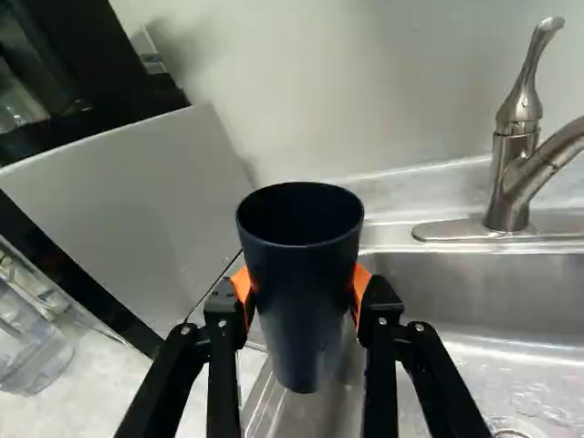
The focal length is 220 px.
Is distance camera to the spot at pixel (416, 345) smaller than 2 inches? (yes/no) No.
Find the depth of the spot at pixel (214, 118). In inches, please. 17.5
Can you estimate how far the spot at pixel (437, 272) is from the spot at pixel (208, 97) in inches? 24.0
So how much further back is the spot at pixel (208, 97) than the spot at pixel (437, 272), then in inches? 5.2
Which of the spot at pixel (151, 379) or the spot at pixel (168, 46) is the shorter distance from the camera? spot at pixel (151, 379)
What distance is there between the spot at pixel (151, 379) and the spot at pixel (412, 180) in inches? 18.7
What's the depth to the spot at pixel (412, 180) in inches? 17.1
